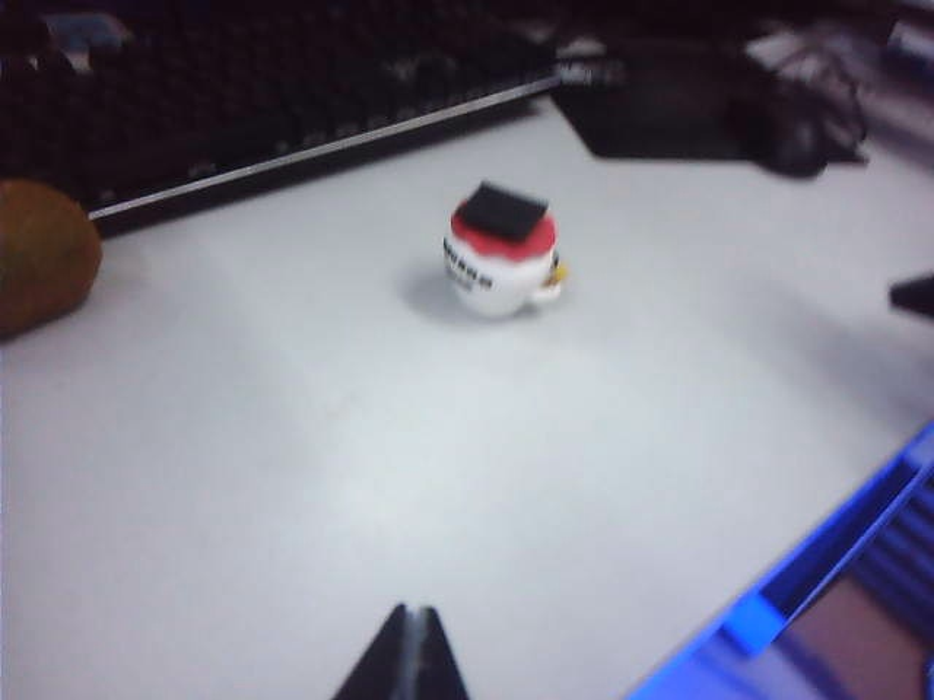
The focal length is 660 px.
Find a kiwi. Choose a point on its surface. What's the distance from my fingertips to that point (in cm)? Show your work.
Where the fingertips would meet: pixel (414, 617), depth ≈ 9.5 cm
Kiwi: pixel (44, 257), depth ≈ 26.9 cm
Ahead = object depth - fingertip depth = 26.9 - 9.5 = 17.4 cm
Right of the fingertips ≈ -16.7 cm
Down from the fingertips ≈ -7.6 cm
Total distance = √(ahead² + right² + down²) = √(17.4² + (-16.7)² + (-7.6)²) = 25.3 cm
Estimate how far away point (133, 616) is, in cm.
20.2
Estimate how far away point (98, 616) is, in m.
0.201
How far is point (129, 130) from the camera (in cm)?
35.5
